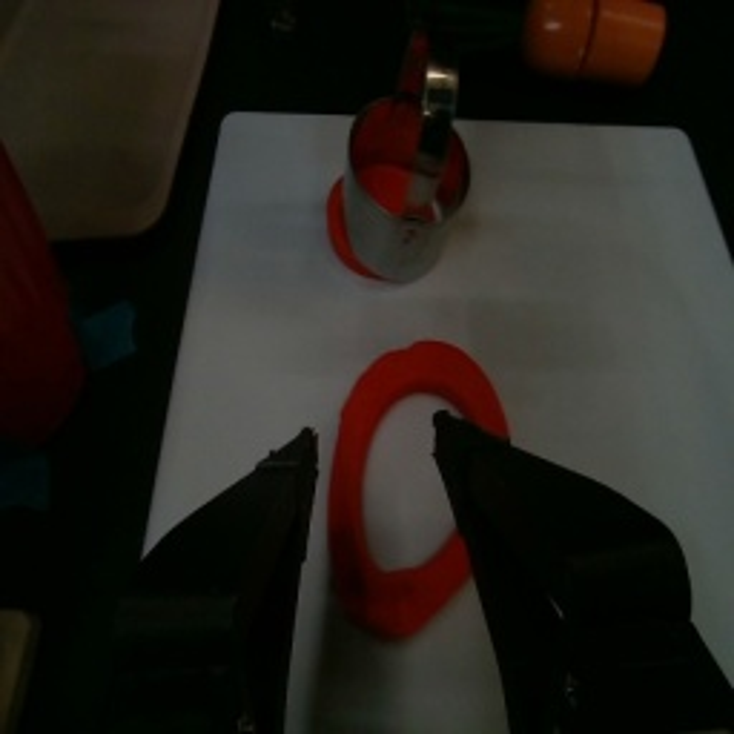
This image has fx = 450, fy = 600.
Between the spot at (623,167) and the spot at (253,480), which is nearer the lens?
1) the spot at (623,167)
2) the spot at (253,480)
2)

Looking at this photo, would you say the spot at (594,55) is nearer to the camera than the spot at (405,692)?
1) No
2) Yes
1)

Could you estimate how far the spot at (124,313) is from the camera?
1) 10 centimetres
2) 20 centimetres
2)

